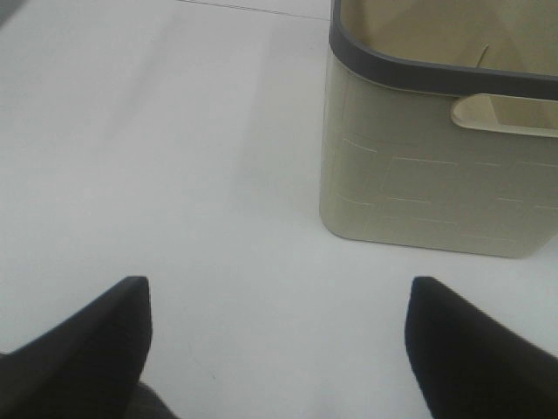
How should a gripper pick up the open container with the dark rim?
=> Grip it firmly by the rim or the slot in its side and keep it level.
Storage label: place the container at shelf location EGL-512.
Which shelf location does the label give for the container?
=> EGL-512
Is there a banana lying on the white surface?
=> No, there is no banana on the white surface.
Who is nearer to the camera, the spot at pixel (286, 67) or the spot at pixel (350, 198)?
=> spot at pixel (350, 198)
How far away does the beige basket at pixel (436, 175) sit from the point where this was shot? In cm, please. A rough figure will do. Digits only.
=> 33
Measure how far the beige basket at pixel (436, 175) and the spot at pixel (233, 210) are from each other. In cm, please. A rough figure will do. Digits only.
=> 20
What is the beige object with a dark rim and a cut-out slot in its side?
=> A plastic bin or basket
